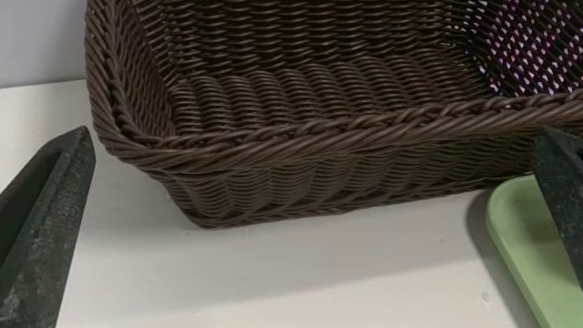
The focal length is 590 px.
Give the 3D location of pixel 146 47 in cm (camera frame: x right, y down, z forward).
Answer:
(-9.6, -7.6, 38.1)

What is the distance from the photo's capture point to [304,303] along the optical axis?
31.4cm

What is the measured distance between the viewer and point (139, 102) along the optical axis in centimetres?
32.1

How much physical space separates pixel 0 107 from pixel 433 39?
0.327 metres

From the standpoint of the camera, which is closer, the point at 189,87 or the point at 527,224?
the point at 527,224

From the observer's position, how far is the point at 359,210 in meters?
0.359

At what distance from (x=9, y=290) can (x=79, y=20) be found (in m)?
0.368

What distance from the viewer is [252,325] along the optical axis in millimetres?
304

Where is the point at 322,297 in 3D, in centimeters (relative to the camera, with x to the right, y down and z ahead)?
(1.6, 7.1, 31.7)

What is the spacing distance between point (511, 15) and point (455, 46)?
0.053 m

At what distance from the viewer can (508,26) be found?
417mm

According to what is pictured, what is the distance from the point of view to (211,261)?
330mm

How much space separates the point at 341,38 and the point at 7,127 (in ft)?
0.813

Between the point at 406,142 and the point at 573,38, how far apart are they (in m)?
0.166

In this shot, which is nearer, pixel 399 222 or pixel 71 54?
pixel 399 222

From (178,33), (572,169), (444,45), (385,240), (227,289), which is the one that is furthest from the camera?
(444,45)

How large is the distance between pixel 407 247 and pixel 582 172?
242 mm

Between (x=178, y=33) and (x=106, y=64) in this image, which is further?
(x=178, y=33)

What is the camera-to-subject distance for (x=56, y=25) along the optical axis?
405 mm

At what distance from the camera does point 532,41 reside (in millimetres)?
396

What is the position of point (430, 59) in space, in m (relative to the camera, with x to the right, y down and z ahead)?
(0.103, -0.078, 0.446)

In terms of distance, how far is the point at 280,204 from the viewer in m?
0.332

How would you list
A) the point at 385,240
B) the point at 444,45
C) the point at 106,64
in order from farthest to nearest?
the point at 444,45
the point at 385,240
the point at 106,64
